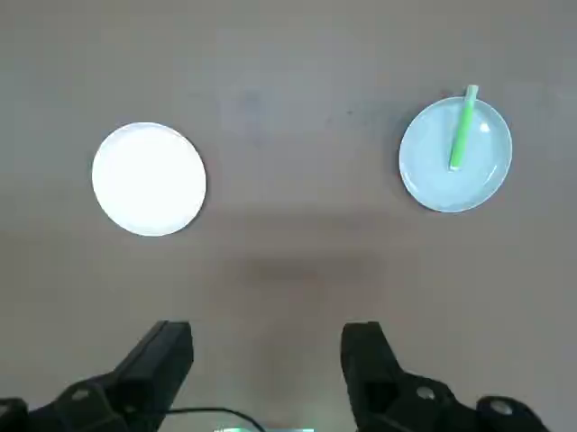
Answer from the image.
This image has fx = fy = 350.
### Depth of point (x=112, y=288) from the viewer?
Depth: 0.618m.

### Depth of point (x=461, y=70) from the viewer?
Depth: 0.557m.

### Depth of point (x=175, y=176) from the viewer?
Depth: 0.577m.

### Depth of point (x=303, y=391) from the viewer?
Depth: 0.658m.

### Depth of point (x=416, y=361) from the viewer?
Depth: 0.654m.

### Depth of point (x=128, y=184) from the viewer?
Depth: 0.578m.

